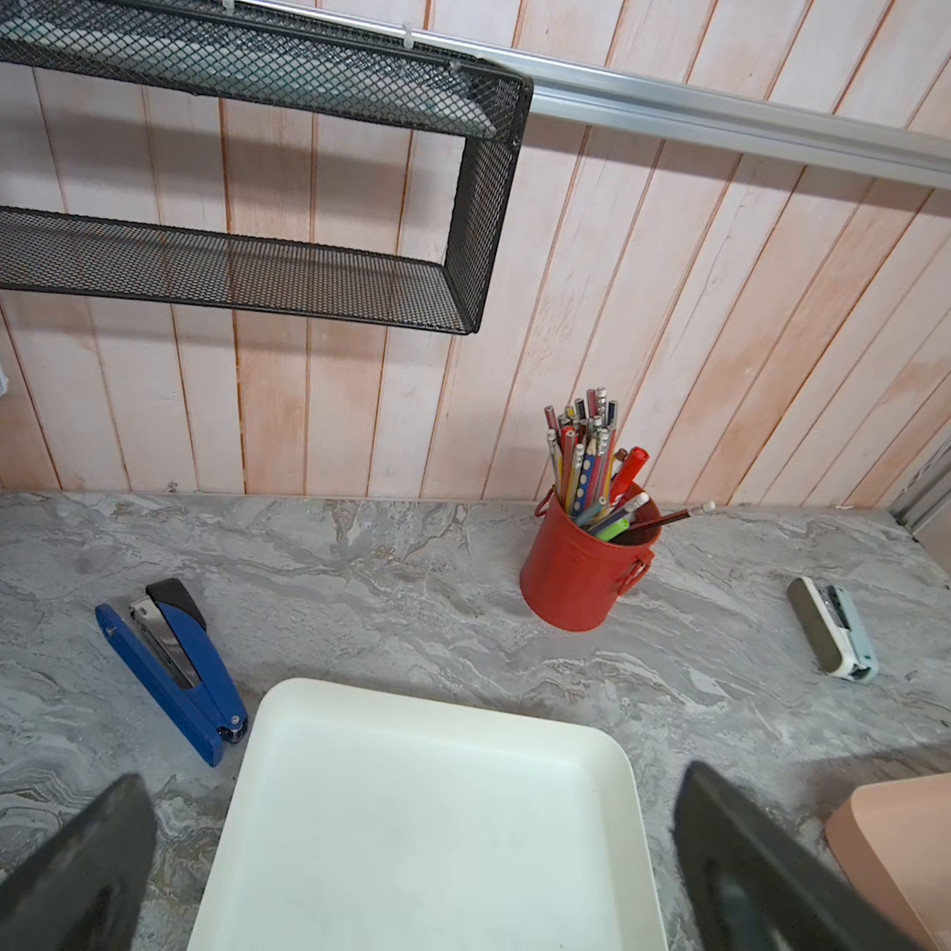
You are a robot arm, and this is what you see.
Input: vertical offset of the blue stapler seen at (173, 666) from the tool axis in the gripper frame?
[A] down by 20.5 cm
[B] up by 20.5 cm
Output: A
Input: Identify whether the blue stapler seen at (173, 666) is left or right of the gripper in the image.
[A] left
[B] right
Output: A
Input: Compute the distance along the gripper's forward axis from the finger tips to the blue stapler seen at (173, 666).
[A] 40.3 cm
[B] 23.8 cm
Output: B
